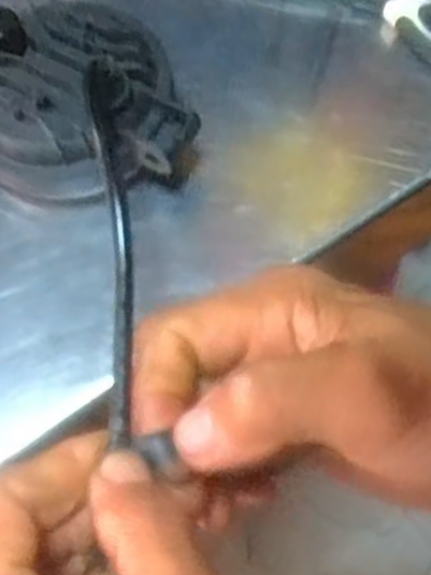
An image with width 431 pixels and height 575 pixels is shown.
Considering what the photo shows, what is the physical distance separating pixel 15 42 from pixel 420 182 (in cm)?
15.6

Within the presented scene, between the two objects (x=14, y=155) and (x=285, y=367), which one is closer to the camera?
(x=285, y=367)

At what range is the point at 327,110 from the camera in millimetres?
326

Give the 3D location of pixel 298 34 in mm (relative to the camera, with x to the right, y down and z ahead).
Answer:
(35, -106, 348)

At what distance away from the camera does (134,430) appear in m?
0.236

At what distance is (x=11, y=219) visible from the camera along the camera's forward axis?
0.313 meters

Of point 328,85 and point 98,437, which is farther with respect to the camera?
point 328,85

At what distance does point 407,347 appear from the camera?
8.85 inches

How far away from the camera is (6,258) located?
0.306m

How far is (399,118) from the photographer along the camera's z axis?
325mm

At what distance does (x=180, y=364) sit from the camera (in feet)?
0.803

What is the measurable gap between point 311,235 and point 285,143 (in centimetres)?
4.1

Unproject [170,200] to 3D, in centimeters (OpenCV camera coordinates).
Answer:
(-1.7, -3.3, 31.4)

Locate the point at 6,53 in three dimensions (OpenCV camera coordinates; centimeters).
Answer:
(-7.4, -8.3, 29.8)

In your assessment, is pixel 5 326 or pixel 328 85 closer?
pixel 5 326

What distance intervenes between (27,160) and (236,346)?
107 mm

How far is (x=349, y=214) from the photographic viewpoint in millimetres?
307

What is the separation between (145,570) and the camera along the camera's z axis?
0.199 m

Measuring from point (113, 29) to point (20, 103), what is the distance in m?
0.044

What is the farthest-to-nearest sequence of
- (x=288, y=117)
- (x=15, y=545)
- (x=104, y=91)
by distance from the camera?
(x=288, y=117) > (x=104, y=91) > (x=15, y=545)

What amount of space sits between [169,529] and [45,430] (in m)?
0.088

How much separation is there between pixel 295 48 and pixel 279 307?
144 mm

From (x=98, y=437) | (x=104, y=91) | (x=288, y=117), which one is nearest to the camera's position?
(x=98, y=437)
